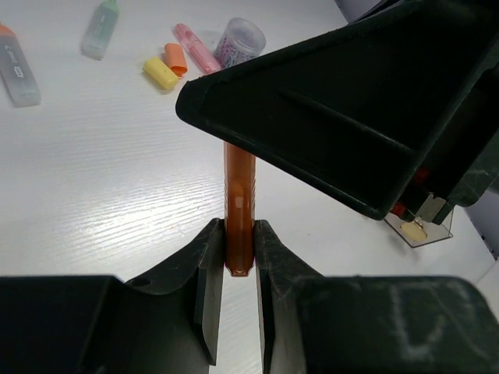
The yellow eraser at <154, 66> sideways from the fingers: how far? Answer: Left by 10.9 cm
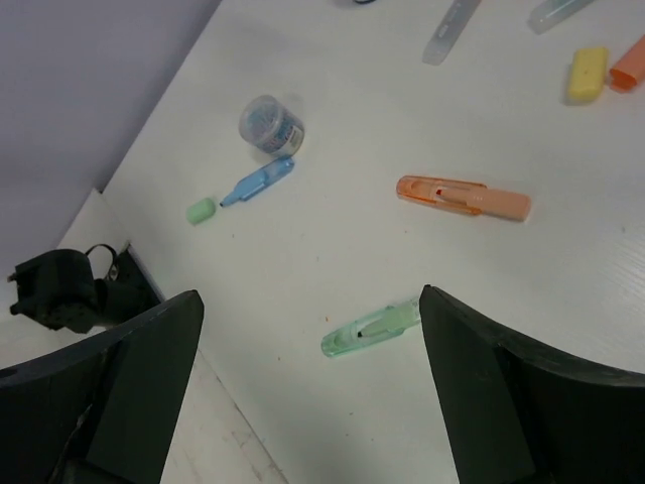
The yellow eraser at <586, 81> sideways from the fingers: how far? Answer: Right by 21.0 cm
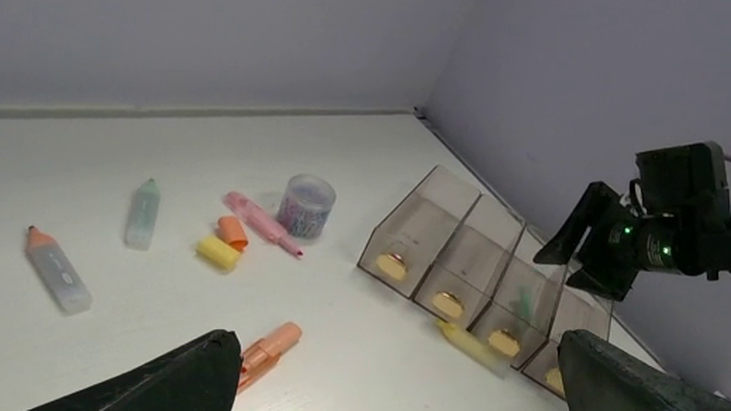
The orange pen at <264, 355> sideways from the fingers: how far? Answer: Left by 13.8 cm
